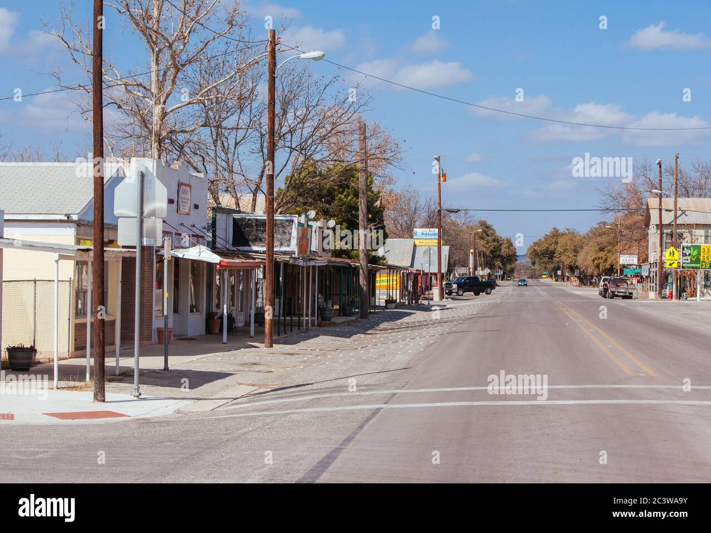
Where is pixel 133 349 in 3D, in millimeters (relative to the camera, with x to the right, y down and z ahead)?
(-6143, 2308, 20886)

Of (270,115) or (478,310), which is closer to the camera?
(270,115)

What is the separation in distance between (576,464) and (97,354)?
848cm

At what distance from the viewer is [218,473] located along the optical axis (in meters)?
7.52

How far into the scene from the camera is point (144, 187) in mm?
13261

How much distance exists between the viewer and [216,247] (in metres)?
28.5

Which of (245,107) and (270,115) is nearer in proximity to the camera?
(270,115)

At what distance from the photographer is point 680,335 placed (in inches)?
1004

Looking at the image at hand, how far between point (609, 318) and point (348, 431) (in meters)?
27.0

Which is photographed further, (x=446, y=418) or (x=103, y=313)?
(x=103, y=313)

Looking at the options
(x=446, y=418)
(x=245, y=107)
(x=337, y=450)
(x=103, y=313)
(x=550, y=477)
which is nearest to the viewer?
(x=550, y=477)

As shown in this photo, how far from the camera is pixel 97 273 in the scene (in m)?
13.3

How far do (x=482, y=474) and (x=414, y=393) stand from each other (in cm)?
600

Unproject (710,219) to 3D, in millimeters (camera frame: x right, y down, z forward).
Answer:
(36239, -4807, 77183)

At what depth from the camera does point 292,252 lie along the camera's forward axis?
30632 millimetres

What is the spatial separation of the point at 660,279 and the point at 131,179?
196 ft

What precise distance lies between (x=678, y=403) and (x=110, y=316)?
47.2 feet

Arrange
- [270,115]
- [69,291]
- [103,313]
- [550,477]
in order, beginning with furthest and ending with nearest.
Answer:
[270,115], [69,291], [103,313], [550,477]

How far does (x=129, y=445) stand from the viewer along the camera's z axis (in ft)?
30.5

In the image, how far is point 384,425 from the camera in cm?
1011

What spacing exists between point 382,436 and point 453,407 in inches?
95.7

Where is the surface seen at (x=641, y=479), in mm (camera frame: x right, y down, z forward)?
(2691, 2006, 7114)
